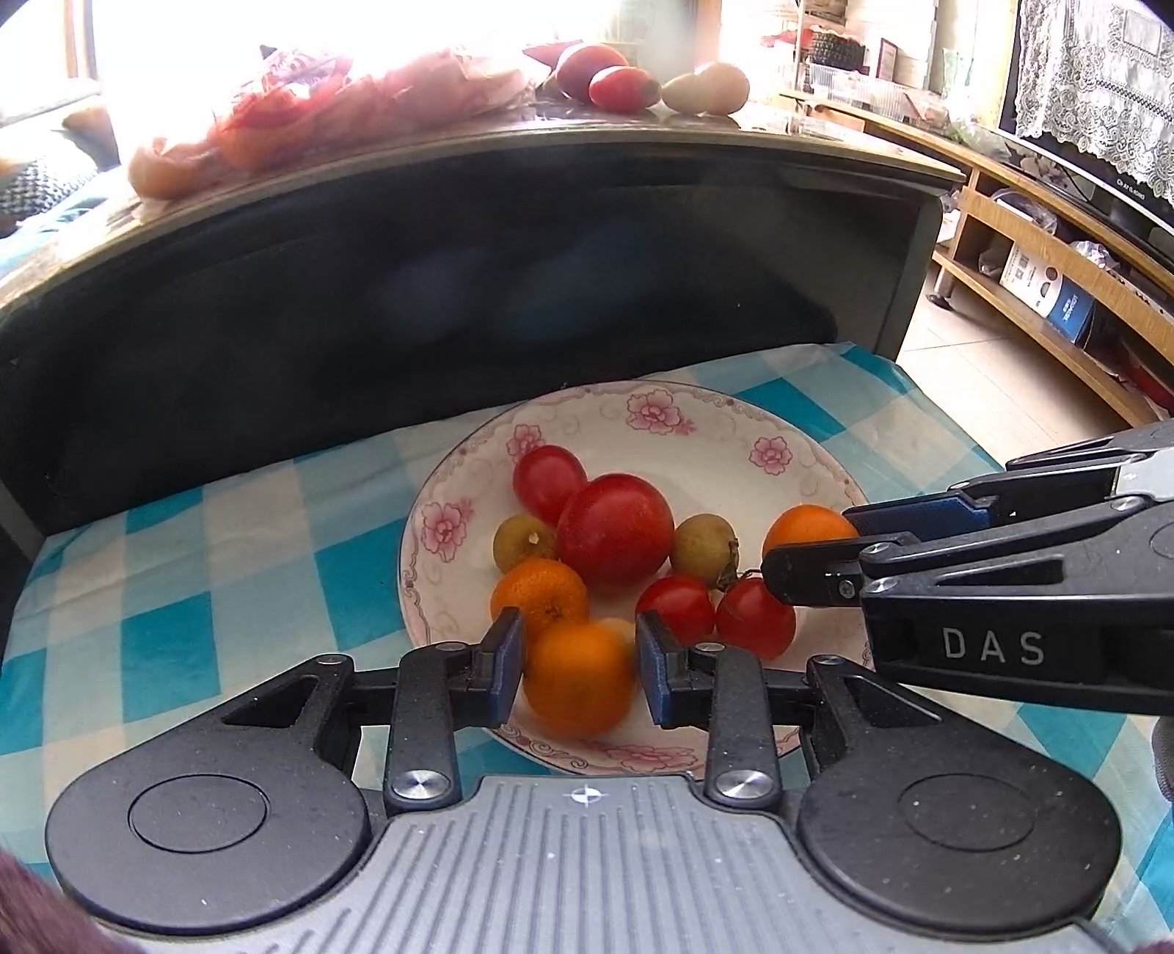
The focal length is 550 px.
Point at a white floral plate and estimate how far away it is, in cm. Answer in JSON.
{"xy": [711, 452], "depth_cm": 24.6}
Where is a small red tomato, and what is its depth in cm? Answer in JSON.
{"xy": [682, 604], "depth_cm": 17.7}
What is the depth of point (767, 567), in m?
0.160
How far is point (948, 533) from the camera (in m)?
0.137
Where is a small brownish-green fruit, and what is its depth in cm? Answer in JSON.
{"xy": [523, 538], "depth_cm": 19.5}
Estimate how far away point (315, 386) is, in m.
0.236
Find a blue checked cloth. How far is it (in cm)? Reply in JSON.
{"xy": [148, 614], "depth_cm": 19.0}
